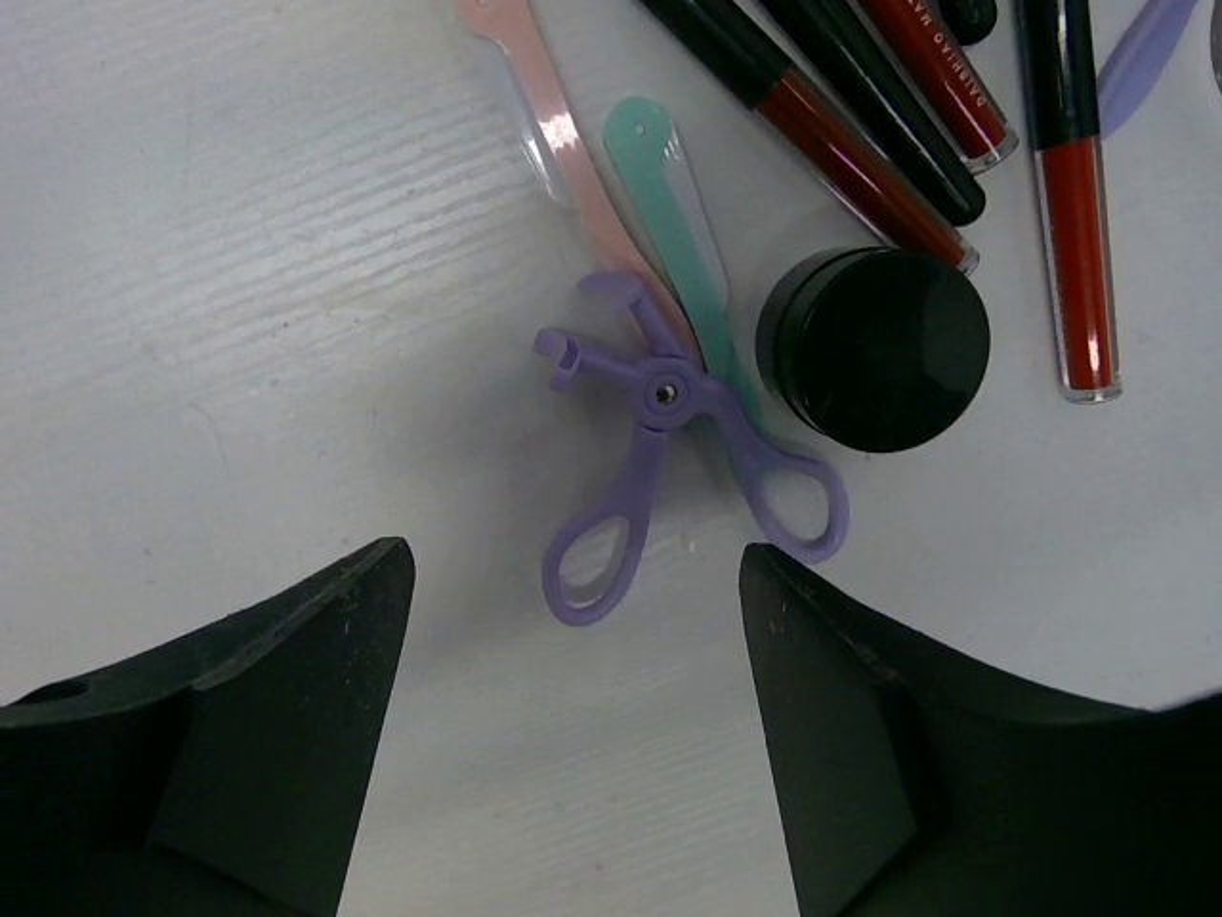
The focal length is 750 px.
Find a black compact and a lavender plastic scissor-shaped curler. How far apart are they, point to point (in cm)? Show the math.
Black compact: pixel (871, 335), depth: about 15.9 cm
Lavender plastic scissor-shaped curler: pixel (669, 386), depth: about 18.0 cm
Offset across the image: about 4.2 cm
Depth offset = 18.0 - 15.9 = 2.1 cm
Straight-line distance = sqrt(offset across the image^2 + depth offset^2) = sqrt(4.2^2 + 2.1^2) = 4.7 cm
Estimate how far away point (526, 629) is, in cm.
20.8
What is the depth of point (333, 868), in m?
0.11
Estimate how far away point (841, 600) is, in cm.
10.9
